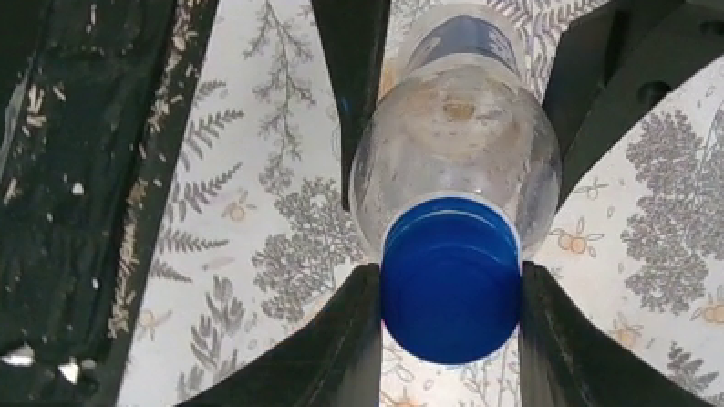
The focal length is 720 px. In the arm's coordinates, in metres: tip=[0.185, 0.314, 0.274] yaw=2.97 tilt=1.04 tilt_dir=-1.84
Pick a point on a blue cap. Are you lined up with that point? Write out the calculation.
Blue cap: pixel (451, 271)
Where the gripper would land if lowered straight down: (455, 280)
Offset right in the image: about -0.001 m
Offset up in the image: about 0.003 m
Image right, in the arm's axes = (cos(yaw), sin(yaw)) = (cos(2.97), sin(2.97)) = (-0.985, 0.171)
Image up, in the arm's axes = (-sin(yaw), cos(yaw)) = (-0.171, -0.985)
Move = offset right * image right + offset up * image up = -0.001 * (-0.985, 0.171) + 0.003 * (-0.171, -0.985) = (0.000, -0.003) m
New position = tip + move = (0.185, 0.314) + (0.000, -0.003) = (0.185, 0.311) m
Distance to move = sqrt(0.000^2 + (-0.003)^2) = 0.003 m
Lined up (within 0.02 m)? 0.003 < 0.02, so yes
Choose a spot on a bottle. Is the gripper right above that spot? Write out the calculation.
Bottle: pixel (455, 166)
Where the gripper would land if lowered straight down: (455, 280)
Offset right in the image: about 0.003 m
Offset up in the image: about 0.028 m
Image right, in the arm's axes = (cos(yaw), sin(yaw)) = (cos(2.97), sin(2.97)) = (-0.985, 0.171)
Image up, in the arm's axes = (-sin(yaw), cos(yaw)) = (-0.171, -0.985)
Move = offset right * image right + offset up * image up = 0.003 * (-0.985, 0.171) + 0.028 * (-0.171, -0.985) = (-0.008, -0.027) m
New position = tip + move = (0.185, 0.314) + (-0.008, -0.027) = (0.177, 0.287) m
Distance to move = sqrt((-0.008)^2 + (-0.027)^2) = 0.028 m
Lined up (within 0.02 m)? 0.028 >= 0.02, so no
